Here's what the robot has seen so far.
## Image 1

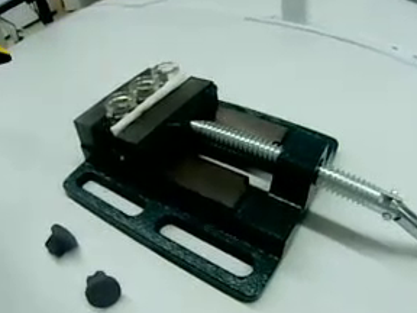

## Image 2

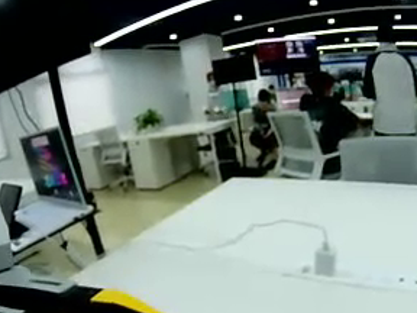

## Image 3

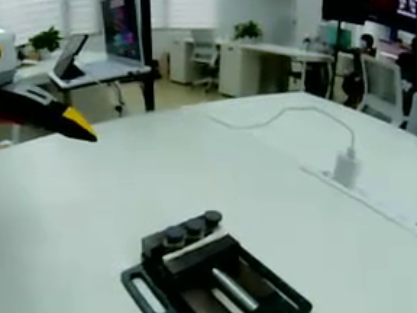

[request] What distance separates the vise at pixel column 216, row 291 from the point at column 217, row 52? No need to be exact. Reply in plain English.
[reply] It comes to 4.34 m.
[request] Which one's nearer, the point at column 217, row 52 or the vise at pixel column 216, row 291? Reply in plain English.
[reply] The nearer one is the vise at pixel column 216, row 291.
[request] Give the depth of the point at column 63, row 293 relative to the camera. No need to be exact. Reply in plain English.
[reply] 0.26 m from the camera.
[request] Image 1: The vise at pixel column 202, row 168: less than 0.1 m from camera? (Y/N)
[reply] N
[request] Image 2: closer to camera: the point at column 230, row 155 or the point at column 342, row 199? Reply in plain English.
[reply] The point at column 342, row 199 is nearer the lens.
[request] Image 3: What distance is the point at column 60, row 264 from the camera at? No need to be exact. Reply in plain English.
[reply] Approximately 0.30 m.
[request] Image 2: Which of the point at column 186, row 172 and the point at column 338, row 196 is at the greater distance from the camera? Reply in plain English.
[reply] I think the point at column 186, row 172.
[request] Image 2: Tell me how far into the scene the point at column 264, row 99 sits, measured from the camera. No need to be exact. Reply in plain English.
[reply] Roughly 4.43 m from the viewpoint.
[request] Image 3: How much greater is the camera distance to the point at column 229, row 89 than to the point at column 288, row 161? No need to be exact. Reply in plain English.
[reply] About 3.61 m.
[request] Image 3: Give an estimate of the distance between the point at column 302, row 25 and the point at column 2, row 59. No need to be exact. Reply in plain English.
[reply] Estimated: 6.36 m.
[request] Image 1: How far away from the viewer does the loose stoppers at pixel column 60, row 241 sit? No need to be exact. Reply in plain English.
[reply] Looks like 0.16 m.
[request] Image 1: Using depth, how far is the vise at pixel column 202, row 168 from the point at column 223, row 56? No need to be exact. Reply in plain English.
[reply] About 0.21 m apart.
